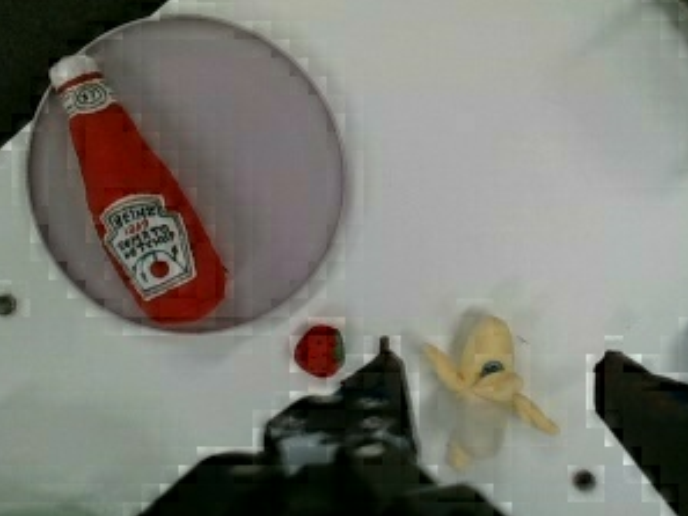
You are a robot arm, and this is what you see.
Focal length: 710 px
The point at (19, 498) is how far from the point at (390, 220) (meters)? 0.37
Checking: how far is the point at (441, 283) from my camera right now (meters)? 0.57
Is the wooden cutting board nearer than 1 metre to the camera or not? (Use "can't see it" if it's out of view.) can't see it
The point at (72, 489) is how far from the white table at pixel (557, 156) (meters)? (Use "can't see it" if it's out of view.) 0.47
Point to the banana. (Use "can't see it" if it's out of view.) (482, 378)
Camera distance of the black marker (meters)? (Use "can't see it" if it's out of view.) can't see it
